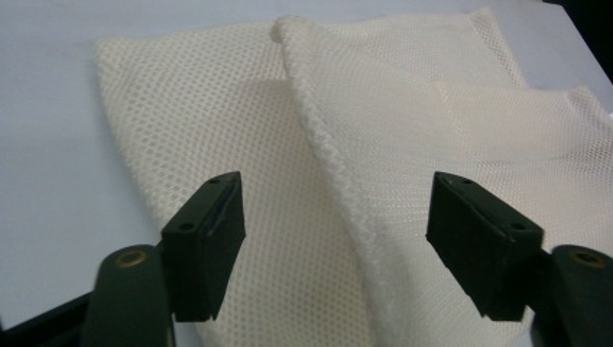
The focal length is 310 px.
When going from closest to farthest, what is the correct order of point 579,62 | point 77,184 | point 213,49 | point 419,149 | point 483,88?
1. point 77,184
2. point 213,49
3. point 419,149
4. point 483,88
5. point 579,62

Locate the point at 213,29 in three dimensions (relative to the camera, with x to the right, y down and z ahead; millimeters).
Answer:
(-59, -92, 199)

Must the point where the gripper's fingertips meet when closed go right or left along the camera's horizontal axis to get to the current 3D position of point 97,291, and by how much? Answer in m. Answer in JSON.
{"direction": "left", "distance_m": 0.048}

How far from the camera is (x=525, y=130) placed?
313 millimetres

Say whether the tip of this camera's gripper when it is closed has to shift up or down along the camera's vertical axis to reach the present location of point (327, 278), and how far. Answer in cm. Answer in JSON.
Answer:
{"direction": "down", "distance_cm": 5.1}

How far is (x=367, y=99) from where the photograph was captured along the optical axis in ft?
0.718

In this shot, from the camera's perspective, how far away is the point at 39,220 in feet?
0.456

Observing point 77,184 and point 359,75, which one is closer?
point 77,184

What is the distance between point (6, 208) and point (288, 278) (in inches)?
5.17

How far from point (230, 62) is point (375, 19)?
146mm

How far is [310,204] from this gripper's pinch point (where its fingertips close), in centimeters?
7.3

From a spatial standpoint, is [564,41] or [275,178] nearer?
[275,178]

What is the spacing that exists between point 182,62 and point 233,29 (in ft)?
0.140

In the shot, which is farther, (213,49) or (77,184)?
(213,49)

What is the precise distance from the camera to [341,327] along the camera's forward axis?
0.169m

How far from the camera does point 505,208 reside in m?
0.079

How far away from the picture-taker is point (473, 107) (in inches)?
11.43

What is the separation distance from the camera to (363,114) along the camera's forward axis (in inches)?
8.23

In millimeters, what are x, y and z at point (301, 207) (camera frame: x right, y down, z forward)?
(-3, 20, 183)

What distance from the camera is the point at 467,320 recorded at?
201 millimetres

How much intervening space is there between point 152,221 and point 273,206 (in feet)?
0.206

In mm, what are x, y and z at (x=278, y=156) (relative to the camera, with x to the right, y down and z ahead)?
(-17, -10, 187)

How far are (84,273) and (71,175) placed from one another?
4.7cm

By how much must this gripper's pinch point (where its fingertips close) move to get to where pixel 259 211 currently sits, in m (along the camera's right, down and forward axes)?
(-0.036, 0.014, 0.061)

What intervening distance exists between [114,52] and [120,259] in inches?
6.03

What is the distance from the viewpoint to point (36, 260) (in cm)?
13.4

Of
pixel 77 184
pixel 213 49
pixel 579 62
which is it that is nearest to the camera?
pixel 77 184
